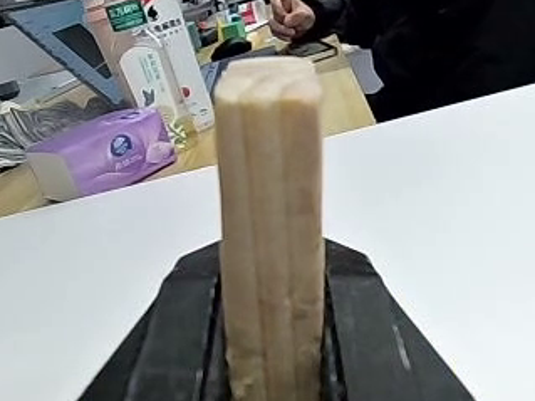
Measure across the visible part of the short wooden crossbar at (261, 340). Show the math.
Physical size ≈ 1.3 cm
Opposite edges: (227, 341), (321, 339)
Size in pixels = √((321 - 227)² + (341 - 339)²) = 94 px
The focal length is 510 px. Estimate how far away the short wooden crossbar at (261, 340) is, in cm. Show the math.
Depth = focal length × physical size / size in pixels = 510 × 1.3 / 94 = 7.1 cm
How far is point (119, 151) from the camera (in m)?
0.53
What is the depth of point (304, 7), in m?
1.02
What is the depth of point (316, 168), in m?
0.07
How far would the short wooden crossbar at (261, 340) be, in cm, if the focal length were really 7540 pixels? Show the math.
Depth = focal length × physical size / size in pixels = 7540 × 1.3 / 94 = 104.3 cm
